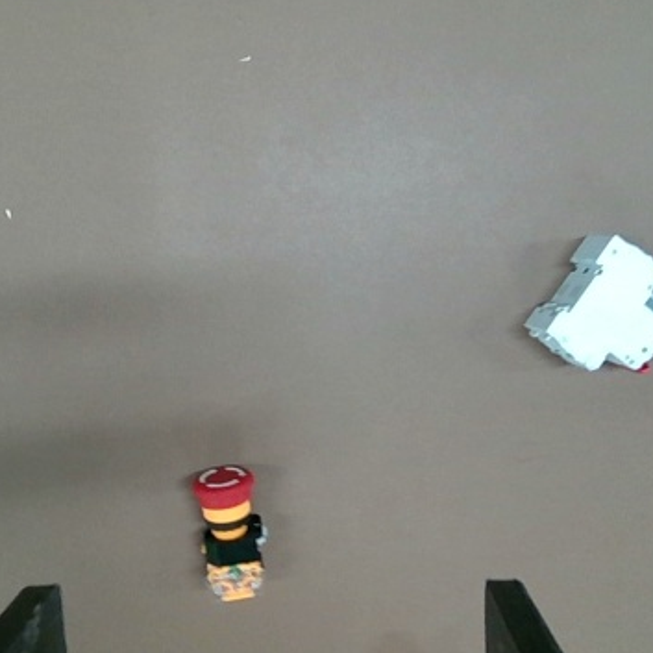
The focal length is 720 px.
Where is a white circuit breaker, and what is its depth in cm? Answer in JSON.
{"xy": [603, 317], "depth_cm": 43.9}
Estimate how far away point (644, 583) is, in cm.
50.6
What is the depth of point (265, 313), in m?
0.45
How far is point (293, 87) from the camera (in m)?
0.43
